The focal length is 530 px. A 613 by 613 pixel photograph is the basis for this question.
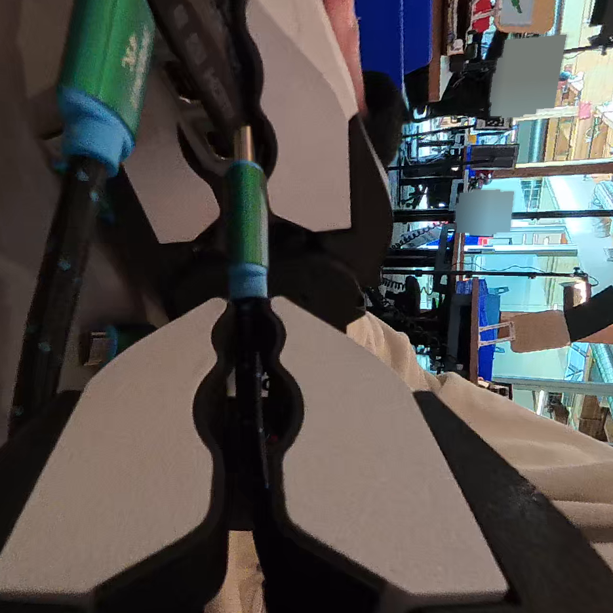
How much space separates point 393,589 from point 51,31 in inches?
7.90

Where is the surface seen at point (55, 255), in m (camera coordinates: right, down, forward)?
(-0.046, -0.009, 0.092)

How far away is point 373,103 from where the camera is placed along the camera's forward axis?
188 mm

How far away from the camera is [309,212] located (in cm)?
17.6

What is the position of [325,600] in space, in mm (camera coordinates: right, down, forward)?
(2, 39, 67)

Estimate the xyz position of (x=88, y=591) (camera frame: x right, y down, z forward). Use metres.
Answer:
(-0.026, 0.034, 0.058)

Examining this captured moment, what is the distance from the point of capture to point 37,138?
0.17 m

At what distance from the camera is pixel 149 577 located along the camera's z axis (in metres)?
0.06

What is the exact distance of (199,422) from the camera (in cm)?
8.6

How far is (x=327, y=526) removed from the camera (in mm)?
69

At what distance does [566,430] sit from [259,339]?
0.42 metres

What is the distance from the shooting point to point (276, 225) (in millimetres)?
196

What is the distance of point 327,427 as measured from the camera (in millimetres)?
86

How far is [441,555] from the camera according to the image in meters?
0.07
